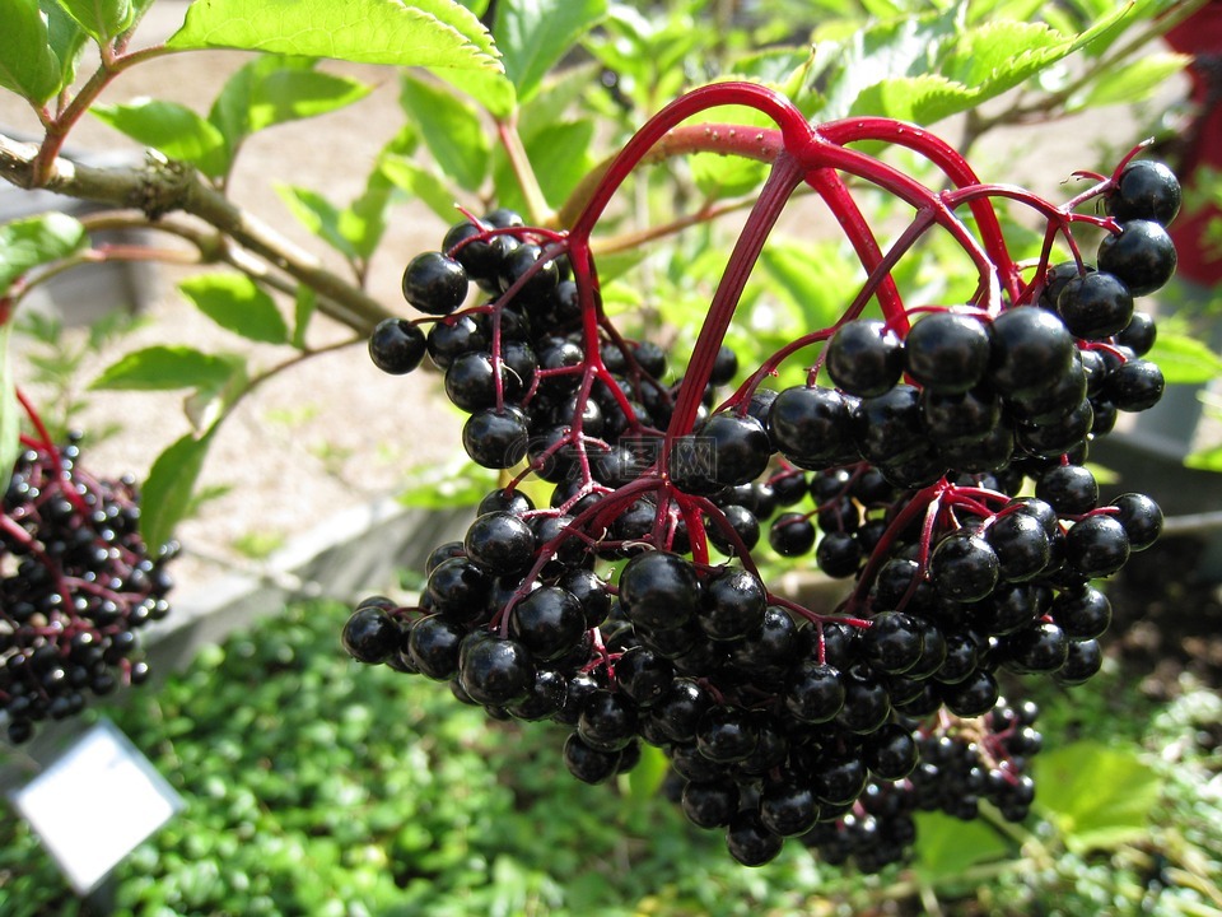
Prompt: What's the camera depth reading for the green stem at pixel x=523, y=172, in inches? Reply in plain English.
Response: The depth is 7.1 in.

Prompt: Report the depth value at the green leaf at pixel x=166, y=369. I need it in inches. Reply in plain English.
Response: Looks like 7.4 in.

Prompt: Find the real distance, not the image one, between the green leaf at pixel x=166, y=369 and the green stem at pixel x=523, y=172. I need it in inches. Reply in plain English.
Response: My estimate is 2.7 in.

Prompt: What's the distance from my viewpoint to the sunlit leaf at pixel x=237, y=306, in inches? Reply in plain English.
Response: 7.8 in.

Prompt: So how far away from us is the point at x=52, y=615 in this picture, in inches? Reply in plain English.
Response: Depth: 7.1 in.

